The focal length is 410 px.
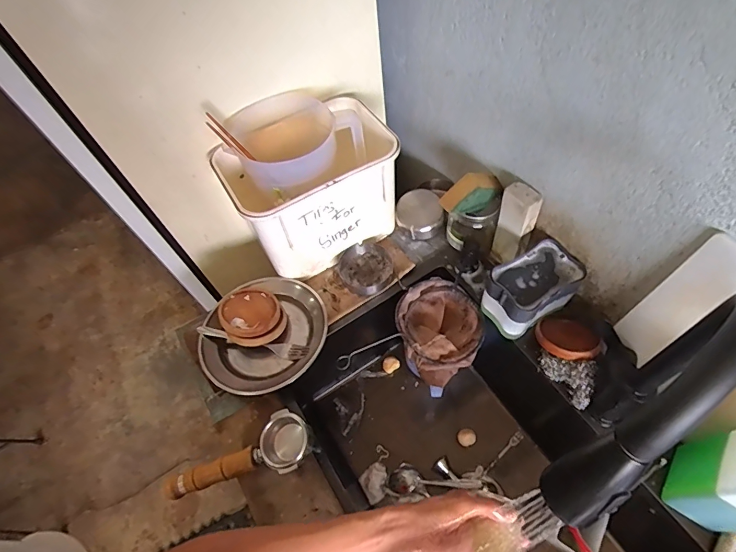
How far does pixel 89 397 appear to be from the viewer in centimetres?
176.1

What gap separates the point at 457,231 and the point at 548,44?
1.101 feet

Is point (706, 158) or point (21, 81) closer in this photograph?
point (706, 158)

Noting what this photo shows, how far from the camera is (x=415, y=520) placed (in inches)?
19.42

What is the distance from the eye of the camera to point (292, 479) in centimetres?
59.4

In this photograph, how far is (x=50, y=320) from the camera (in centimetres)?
203.3

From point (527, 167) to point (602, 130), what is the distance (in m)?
0.15

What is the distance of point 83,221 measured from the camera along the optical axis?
2.21m

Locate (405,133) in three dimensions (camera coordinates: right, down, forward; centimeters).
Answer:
(8.6, -32.2, 92.6)

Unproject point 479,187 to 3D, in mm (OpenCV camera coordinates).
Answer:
(180, -142, 655)

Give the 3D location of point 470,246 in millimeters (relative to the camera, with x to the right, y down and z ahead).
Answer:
(182, -52, 725)

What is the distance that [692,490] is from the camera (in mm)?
498

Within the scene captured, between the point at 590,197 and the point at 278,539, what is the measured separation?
56.9 centimetres

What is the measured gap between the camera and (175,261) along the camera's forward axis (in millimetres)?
919

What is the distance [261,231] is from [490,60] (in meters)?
0.42

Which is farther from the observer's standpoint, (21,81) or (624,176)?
(21,81)

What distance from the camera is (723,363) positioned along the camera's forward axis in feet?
0.85

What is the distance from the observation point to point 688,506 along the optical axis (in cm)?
50.7

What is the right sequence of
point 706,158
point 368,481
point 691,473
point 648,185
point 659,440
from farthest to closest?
point 368,481, point 691,473, point 648,185, point 706,158, point 659,440

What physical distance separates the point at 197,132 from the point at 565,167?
53.9 centimetres

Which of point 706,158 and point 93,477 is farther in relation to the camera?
point 93,477

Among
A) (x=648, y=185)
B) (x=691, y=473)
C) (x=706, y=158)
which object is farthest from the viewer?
(x=691, y=473)

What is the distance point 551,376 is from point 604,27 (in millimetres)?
474
